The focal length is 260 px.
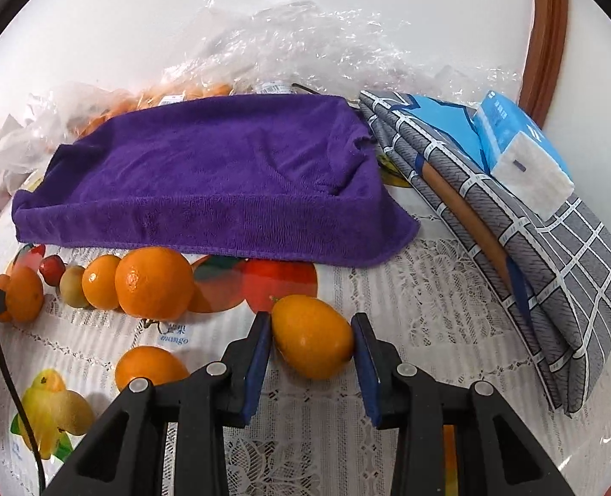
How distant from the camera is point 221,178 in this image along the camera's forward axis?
206mm

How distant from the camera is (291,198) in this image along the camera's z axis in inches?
5.37

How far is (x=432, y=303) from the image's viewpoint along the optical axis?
0.137 meters

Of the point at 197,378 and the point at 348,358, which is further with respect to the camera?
the point at 348,358

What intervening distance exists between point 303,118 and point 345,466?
0.306 m

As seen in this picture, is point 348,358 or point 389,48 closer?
point 348,358

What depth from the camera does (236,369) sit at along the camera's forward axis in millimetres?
76

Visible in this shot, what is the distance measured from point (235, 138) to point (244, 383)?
25.2cm

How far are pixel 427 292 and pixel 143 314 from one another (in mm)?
154

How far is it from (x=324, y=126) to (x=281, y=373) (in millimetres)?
238

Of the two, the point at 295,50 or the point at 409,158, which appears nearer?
the point at 409,158

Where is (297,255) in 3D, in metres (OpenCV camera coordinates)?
(-0.004, 0.004, 0.149)

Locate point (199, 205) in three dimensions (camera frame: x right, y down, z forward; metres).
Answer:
(-0.059, -0.024, 0.137)

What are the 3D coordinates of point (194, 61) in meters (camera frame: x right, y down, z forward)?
(-0.186, -0.311, 0.328)

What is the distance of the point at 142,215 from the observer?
0.459 feet

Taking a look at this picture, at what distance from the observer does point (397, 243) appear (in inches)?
6.33

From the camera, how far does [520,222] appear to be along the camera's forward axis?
0.390 ft

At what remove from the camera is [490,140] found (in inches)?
7.83

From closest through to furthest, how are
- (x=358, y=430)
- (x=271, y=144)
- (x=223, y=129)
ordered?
(x=358, y=430), (x=271, y=144), (x=223, y=129)

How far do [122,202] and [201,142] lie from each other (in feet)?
0.479

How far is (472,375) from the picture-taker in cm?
10.7

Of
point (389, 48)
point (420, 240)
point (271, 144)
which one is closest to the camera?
point (420, 240)

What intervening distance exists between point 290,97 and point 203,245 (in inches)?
8.57
